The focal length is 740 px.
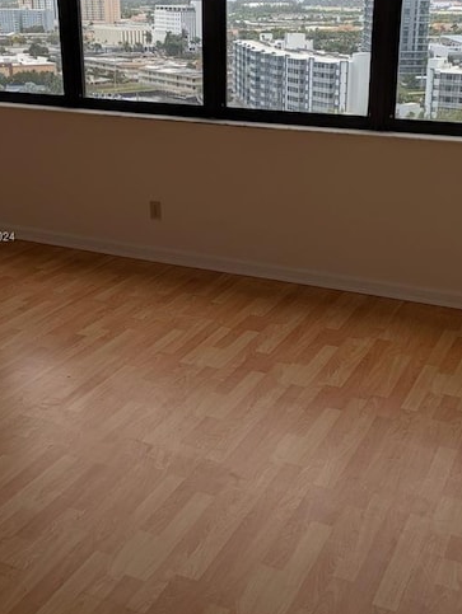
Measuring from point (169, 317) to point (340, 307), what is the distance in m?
0.89

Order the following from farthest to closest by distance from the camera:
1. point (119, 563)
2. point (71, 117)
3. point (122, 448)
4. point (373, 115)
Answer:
point (71, 117), point (373, 115), point (122, 448), point (119, 563)

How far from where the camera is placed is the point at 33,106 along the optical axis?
15.4 feet

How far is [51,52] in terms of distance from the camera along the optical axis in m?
4.57

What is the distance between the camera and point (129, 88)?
14.6 ft

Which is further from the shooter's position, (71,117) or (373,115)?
(71,117)

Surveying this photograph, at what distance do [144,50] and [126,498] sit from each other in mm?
2854

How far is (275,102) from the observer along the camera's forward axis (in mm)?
4061

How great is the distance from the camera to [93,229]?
472 cm

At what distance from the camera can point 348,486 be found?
2.50 meters

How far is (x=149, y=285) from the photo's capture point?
4.18m

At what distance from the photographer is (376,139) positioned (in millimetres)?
3774

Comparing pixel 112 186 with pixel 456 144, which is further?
pixel 112 186

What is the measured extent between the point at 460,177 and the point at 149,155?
5.92 feet

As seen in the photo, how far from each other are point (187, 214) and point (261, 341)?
1.20 m

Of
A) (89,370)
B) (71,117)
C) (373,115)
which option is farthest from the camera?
(71,117)

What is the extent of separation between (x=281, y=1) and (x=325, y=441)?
2.42 meters

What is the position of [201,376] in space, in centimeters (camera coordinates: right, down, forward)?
(-12, 29, 319)

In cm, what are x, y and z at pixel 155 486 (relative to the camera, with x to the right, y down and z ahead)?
(-24, 58, 249)

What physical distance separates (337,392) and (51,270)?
2.08 metres

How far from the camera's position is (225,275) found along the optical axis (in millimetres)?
4341

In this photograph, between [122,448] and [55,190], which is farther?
[55,190]

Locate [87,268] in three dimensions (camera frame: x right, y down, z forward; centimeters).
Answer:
(-85, -23, 443)
